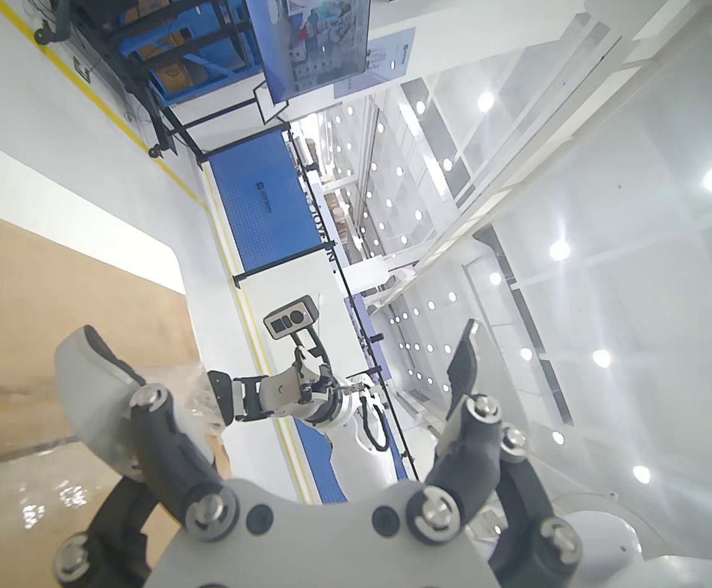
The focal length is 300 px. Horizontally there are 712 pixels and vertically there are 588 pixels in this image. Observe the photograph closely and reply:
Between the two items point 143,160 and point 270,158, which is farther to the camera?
point 270,158

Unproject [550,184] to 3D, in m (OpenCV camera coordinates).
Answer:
(2.715, -1.521, 4.369)

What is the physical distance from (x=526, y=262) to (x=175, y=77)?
4.986 m

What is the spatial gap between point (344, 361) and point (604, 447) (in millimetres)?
4050

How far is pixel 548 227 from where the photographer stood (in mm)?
4447

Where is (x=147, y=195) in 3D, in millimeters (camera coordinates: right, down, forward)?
(-1413, -677, 1870)

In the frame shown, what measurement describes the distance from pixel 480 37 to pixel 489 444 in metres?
4.160

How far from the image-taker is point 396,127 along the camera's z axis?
17.398ft

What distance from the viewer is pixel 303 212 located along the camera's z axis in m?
3.196

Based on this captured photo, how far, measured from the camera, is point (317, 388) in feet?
0.996

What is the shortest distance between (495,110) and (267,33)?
3580 mm

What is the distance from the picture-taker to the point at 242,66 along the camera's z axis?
243.3cm

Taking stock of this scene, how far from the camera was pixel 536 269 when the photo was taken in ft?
15.451

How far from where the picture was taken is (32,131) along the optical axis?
1.035m

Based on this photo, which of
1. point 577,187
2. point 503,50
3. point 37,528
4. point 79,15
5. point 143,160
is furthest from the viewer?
point 577,187

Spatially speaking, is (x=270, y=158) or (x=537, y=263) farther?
(x=537, y=263)

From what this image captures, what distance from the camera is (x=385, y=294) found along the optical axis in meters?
6.766

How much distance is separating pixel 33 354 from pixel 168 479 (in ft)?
0.427

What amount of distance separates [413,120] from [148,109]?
4.178 meters

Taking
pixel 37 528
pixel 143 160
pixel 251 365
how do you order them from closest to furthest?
1. pixel 37 528
2. pixel 143 160
3. pixel 251 365

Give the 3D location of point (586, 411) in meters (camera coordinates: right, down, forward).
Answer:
(3.314, 1.675, 4.306)

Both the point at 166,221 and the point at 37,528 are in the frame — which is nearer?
the point at 37,528

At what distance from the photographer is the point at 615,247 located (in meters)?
3.803
